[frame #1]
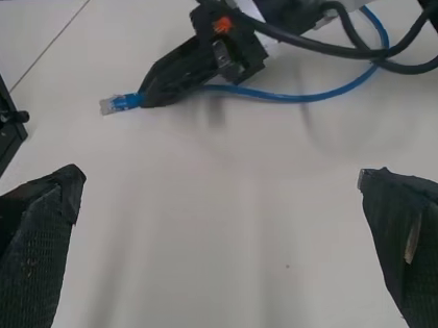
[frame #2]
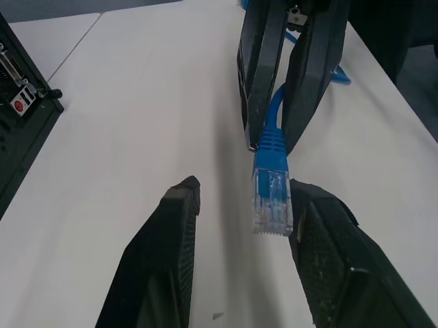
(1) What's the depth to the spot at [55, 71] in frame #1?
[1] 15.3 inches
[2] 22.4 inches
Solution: 1
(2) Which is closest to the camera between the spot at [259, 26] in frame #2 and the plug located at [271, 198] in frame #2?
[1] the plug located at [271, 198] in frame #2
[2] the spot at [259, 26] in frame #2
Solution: 1
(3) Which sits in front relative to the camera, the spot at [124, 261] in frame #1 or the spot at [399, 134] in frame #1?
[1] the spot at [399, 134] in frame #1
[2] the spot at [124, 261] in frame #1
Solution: 2
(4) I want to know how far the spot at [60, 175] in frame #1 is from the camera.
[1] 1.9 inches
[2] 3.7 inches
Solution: 2
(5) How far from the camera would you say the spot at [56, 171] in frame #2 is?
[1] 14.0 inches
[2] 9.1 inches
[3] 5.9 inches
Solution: 2
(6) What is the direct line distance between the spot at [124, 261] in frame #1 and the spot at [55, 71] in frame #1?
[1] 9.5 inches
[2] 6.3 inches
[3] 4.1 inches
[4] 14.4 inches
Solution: 1
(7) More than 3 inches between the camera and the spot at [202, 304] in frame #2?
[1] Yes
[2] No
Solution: 1
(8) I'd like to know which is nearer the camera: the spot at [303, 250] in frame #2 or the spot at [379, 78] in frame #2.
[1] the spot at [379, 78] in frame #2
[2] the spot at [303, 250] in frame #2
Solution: 2
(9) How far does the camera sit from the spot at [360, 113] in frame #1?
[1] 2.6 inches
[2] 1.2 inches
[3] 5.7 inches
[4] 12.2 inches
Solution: 4
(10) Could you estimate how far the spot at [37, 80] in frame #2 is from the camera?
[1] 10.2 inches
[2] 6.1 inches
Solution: 1
